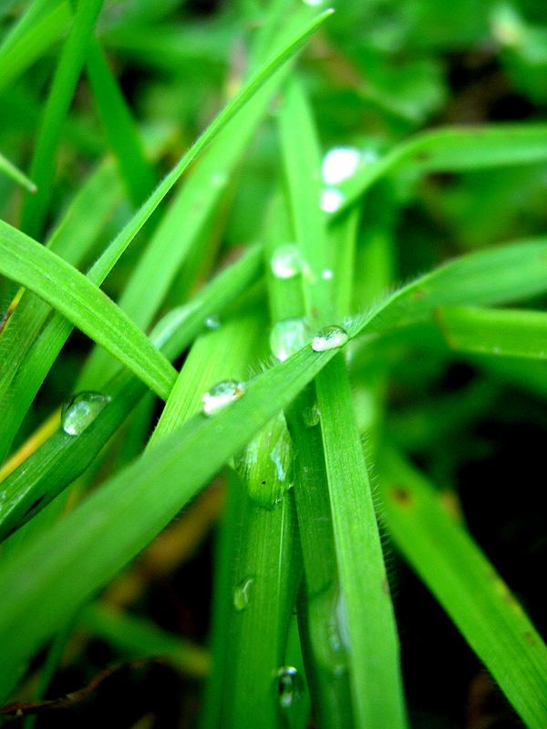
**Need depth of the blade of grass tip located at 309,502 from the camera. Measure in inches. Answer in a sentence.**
The blade of grass tip located at 309,502 is at a depth of 3 inches.

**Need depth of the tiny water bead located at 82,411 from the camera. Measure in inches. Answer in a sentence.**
The tiny water bead located at 82,411 is at a depth of 3 inches.

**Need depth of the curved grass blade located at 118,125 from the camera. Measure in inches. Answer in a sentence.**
The curved grass blade located at 118,125 is at a depth of 4 inches.

